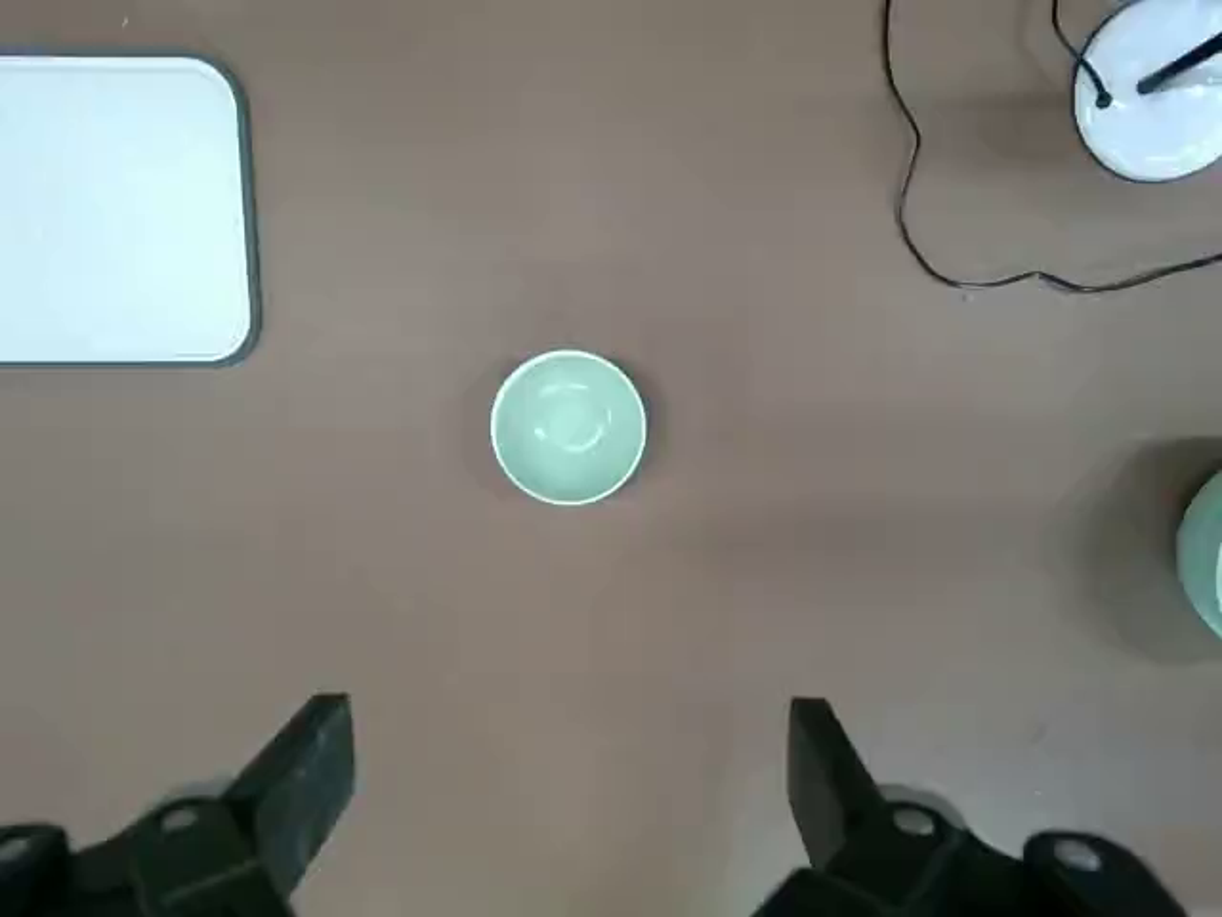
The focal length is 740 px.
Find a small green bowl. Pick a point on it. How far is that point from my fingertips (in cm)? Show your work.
Where the fingertips would meet: pixel (575, 709), depth ≈ 15.6 cm
Small green bowl: pixel (571, 428), depth ≈ 62.1 cm
Forward = object depth − fingertip depth = 62.1 − 15.6 = 46.5 cm
Right of the fingertips ≈ -2.7 cm
Down from the fingertips ≈ -8.4 cm
Distance = √(forward² + right² + down²) = √(46.5² + (-2.7)² + (-8.4)²) = 47.3 cm
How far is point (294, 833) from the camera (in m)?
0.12
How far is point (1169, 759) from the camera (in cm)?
66.5
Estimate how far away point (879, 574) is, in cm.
64.5
